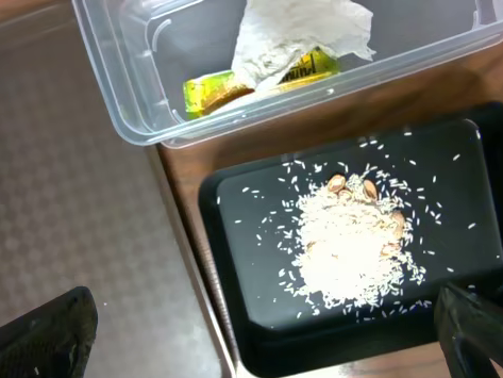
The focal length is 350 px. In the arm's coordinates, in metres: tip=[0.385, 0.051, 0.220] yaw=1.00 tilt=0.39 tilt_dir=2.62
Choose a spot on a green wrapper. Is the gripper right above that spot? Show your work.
Green wrapper: at (224, 95)
Spot straight below the gripper: (264, 217)
Error right in the picture ≈ -0.033 m
Error up in the picture ≈ 0.107 m
Picture right, in the arm's axes = (cos(yaw), sin(yaw)) = (cos(1.00), sin(1.00)) = (0.540, 0.841)
Picture up, in the arm's axes = (-sin(yaw), cos(yaw)) = (-0.841, 0.540)
Move = error right × picture right + error up × picture up = -0.033 × (0.540, 0.841) + 0.107 × (-0.841, 0.540) = (-0.108, 0.030) m
Target = tip + move = (0.385, 0.051) + (-0.108, 0.030) = (0.277, 0.081) m
Length of the move = √((-0.108)² + 0.030²) = 0.112 m
Lined up (within 0.02 m)? 0.112 ≥ 0.02, so no
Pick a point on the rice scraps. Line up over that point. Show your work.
Rice scraps: at (353, 245)
Spot straight below the gripper: (264, 217)
Error right in the picture ≈ 0.084 m
Error up in the picture ≈ -0.026 m
Picture right, in the arm's axes = (cos(yaw), sin(yaw)) = (cos(1.00), sin(1.00)) = (0.540, 0.841)
Picture up, in the arm's axes = (-sin(yaw), cos(yaw)) = (-0.841, 0.540)
Move = error right × picture right + error up × picture up = 0.084 × (0.540, 0.841) + (-0.026) × (-0.841, 0.540) = (0.067, 0.057) m
Target = tip + move = (0.385, 0.051) + (0.067, 0.057) = (0.452, 0.108) m
Length of the move = √(0.067² + 0.057²) = 0.088 m
Lined up before moving (within 0.02 m)? 0.088 ≥ 0.02, so no
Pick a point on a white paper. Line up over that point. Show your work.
White paper: at (300, 31)
Spot straight below the gripper: (264, 217)
Error right in the picture ≈ 0.030 m
Error up in the picture ≈ 0.159 m
Picture right, in the arm's axes = (cos(yaw), sin(yaw)) = (cos(1.00), sin(1.00)) = (0.540, 0.841)
Picture up, in the arm's axes = (-sin(yaw), cos(yaw)) = (-0.841, 0.540)
Move = error right × picture right + error up × picture up = 0.030 × (0.540, 0.841) + 0.159 × (-0.841, 0.540) = (-0.118, 0.111) m
Target = tip + move = (0.385, 0.051) + (-0.118, 0.111) = (0.267, 0.162) m
Length of the move = √((-0.118)² + 0.111²) = 0.162 m
Lined up before moving (within 0.02 m)? 0.162 ≥ 0.02, so no
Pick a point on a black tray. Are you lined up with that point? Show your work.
Black tray: at (252, 341)
Spot straight below the gripper: (264, 217)
Error right in the picture ≈ -0.010 m
Error up in the picture ≈ -0.121 m
Picture right, in the arm's axes = (cos(yaw), sin(yaw)) = (cos(1.00), sin(1.00)) = (0.540, 0.841)
Picture up, in the arm's axes = (-sin(yaw), cos(yaw)) = (-0.841, 0.540)
Move = error right × picture right + error up × picture up = -0.010 × (0.540, 0.841) + (-0.121) × (-0.841, 0.540) = (0.096, -0.074) m
Target = tip + move = (0.385, 0.051) + (0.096, -0.074) = (0.481, -0.023) m
Length of the move = √(0.096² + (-0.074)²) = 0.121 m
Lined up (within 0.02 m)? 0.121 ≥ 0.02, so no
